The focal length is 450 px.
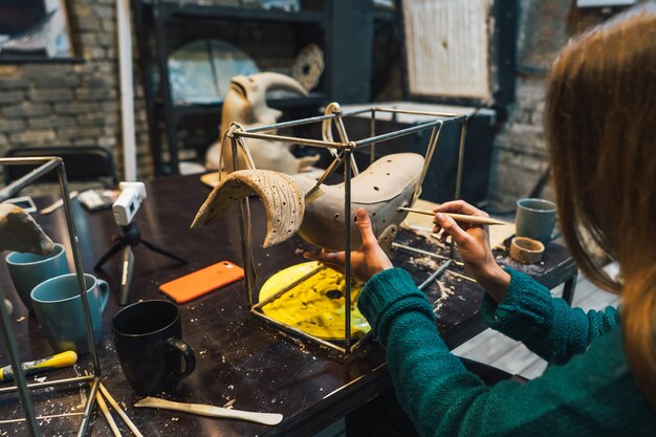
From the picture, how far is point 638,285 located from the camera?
41cm

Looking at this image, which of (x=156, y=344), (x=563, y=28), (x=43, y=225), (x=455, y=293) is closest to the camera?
(x=156, y=344)

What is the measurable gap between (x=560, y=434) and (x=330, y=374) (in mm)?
299

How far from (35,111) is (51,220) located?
1.55 metres

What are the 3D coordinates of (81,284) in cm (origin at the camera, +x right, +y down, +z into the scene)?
(-33, 9, 60)

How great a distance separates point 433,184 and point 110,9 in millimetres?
2006

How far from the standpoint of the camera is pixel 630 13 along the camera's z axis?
447mm

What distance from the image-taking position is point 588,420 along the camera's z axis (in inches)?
16.2

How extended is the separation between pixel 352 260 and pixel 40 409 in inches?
18.3

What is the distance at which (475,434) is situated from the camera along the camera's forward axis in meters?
0.47

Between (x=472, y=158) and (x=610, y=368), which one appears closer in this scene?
(x=610, y=368)

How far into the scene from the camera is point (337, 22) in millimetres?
2910

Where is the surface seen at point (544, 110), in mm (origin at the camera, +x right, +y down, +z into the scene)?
(242, -121, 504)

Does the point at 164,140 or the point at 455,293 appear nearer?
the point at 455,293

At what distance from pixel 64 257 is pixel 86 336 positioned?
22 cm

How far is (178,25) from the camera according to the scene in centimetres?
270

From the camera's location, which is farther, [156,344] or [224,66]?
[224,66]

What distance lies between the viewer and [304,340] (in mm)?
703

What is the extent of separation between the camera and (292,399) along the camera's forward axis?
0.58m

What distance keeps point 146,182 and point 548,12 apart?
2.34 meters

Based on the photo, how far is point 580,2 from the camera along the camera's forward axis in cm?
229

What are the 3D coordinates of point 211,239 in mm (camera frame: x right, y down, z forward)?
(-289, 52, 1115)

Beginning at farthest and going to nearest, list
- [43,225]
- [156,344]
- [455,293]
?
[43,225] → [455,293] → [156,344]
